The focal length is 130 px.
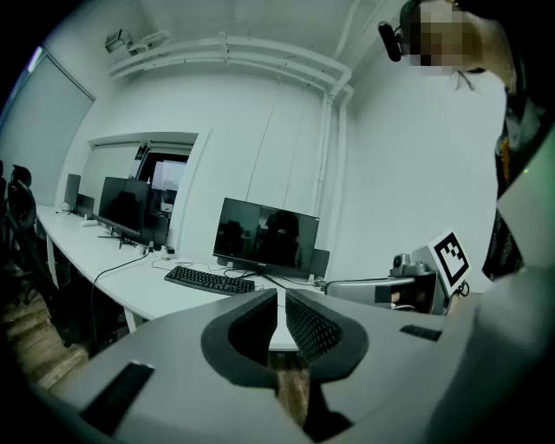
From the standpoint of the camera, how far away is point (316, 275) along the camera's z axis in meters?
0.914

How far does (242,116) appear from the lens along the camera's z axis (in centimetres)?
101.8

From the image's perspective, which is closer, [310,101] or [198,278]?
[198,278]

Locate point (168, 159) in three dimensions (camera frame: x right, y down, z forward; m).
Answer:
(-1.215, -0.694, 1.117)

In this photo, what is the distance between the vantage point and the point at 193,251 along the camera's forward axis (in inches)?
35.81

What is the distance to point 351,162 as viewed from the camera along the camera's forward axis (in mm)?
1074

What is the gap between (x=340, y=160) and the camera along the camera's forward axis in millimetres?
1078

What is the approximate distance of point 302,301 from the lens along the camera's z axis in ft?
0.272

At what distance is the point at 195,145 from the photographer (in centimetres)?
91.7

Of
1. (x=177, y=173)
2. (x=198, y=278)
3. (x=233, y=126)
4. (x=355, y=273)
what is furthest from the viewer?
(x=177, y=173)

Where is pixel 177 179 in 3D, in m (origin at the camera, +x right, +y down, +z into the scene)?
(-1.076, -0.455, 1.155)

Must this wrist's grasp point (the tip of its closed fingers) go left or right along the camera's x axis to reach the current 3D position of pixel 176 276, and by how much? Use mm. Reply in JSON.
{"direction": "left", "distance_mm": 496}

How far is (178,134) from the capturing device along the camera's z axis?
3.030 ft

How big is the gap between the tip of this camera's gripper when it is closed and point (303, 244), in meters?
0.722

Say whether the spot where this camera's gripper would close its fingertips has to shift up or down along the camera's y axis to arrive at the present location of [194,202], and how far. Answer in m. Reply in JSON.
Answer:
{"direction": "up", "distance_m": 0.213}

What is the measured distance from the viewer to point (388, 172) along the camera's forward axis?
0.712 m

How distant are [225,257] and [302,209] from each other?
0.700 m

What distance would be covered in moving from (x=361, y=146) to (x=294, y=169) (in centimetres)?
70.2

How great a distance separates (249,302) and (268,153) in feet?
3.849

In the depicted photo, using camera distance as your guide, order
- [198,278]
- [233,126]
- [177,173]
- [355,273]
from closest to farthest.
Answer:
1. [198,278]
2. [355,273]
3. [233,126]
4. [177,173]

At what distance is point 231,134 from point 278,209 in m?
0.836

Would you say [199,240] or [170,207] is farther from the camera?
[170,207]

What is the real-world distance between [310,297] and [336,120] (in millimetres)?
1714

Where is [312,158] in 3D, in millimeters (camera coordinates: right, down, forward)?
(313, -600, 1128)

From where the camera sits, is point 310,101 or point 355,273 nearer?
point 355,273

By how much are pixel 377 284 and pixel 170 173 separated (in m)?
1.731

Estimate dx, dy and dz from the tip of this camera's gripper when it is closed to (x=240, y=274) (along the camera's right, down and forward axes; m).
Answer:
(-0.258, 0.286, 0.699)
